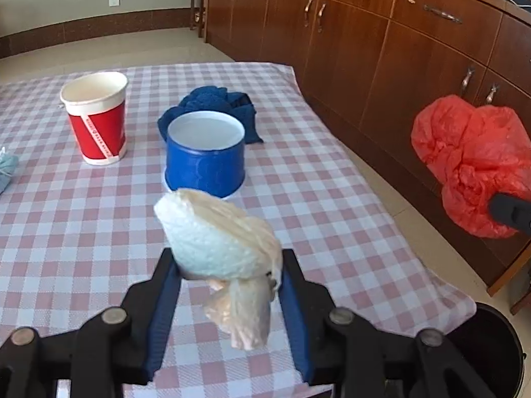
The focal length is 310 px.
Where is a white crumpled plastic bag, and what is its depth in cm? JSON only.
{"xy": [219, 238], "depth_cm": 10.0}
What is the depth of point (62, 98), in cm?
25.7
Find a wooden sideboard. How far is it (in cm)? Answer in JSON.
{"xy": [438, 46], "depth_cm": 71.8}
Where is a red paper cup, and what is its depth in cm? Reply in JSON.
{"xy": [98, 118], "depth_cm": 27.0}
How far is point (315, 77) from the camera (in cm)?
128.1
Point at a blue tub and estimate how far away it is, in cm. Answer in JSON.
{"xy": [206, 157], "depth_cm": 25.6}
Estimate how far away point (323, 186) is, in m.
0.308
